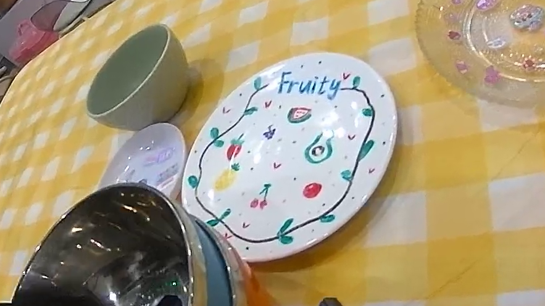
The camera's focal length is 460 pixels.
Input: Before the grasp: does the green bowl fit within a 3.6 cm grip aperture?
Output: no
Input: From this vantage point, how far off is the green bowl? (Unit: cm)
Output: About 32.9 cm.
